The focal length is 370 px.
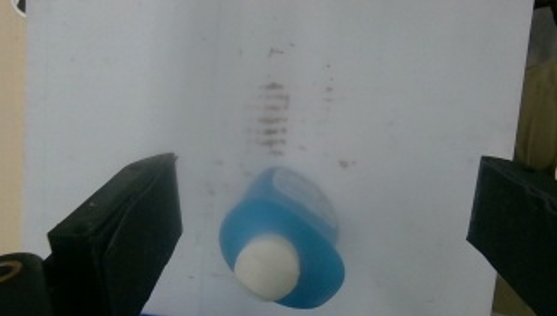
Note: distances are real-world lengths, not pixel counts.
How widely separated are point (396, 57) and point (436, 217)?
163 mm

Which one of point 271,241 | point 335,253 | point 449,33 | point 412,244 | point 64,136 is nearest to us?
point 271,241

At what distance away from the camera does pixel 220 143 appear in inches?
15.04

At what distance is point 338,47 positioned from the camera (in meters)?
0.361

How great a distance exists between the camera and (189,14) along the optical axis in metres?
0.372

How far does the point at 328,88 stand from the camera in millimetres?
366

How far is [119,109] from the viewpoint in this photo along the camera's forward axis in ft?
1.277

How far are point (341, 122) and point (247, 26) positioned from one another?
134mm

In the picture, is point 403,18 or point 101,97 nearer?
point 403,18

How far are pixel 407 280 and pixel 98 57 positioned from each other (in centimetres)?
39.1

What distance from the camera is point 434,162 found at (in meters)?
0.363

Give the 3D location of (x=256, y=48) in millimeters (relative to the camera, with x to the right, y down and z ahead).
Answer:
(-22, -109, 369)

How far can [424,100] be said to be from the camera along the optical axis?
1.176ft

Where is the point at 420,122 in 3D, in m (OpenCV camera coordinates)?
(0.140, -0.035, 0.361)

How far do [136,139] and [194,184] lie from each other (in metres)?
0.077

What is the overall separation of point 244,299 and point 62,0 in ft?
1.191

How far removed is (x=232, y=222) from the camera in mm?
222

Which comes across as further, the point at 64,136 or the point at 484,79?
the point at 64,136

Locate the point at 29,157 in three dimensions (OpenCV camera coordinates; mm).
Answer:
(-267, -1, 405)

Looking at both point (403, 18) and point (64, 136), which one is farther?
point (64, 136)

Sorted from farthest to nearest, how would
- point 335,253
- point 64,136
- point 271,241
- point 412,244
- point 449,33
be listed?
point 64,136, point 412,244, point 449,33, point 335,253, point 271,241

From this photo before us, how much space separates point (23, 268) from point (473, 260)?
397 millimetres

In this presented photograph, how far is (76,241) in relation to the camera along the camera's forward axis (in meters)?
0.064
